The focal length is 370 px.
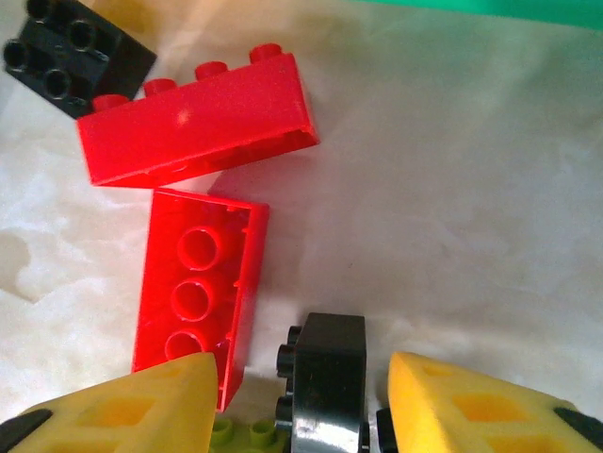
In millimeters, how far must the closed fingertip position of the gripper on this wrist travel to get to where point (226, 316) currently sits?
32

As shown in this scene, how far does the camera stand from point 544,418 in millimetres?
61

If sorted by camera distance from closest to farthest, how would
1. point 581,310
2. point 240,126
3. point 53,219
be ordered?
point 240,126 → point 581,310 → point 53,219

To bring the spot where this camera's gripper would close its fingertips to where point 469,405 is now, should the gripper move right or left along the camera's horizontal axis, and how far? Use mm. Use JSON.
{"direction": "right", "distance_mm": 32}

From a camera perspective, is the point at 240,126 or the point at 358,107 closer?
the point at 240,126

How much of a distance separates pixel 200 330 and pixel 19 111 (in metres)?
0.110

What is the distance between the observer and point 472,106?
116 mm

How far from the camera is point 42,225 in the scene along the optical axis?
0.464ft

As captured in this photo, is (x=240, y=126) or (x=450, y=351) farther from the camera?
(x=450, y=351)

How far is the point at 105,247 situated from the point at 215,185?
0.050 m

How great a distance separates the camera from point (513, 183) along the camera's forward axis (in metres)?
0.116

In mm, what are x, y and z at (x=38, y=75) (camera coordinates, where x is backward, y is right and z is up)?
(-115, -83, 49)

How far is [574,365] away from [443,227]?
0.061m

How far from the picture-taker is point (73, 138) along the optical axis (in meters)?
0.137

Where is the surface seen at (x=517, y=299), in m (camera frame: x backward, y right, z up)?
(-0.119, 0.070, -0.022)

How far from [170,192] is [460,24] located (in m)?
0.103

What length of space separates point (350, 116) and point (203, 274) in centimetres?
6.9

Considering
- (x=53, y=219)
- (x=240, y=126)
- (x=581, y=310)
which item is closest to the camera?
(x=240, y=126)

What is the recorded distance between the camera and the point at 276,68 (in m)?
0.094

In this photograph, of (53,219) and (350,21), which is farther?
(53,219)

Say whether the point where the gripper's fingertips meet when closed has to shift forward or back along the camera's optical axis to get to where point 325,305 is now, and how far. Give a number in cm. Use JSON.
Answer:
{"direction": "forward", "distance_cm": 3.5}

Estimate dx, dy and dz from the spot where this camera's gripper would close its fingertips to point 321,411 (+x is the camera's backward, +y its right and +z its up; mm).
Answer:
(-5, 5, -13)

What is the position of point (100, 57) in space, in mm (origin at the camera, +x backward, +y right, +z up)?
(-112, -61, 53)

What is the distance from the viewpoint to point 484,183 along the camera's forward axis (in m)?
0.118

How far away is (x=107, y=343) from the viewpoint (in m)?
0.142

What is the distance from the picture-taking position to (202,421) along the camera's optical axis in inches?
3.15
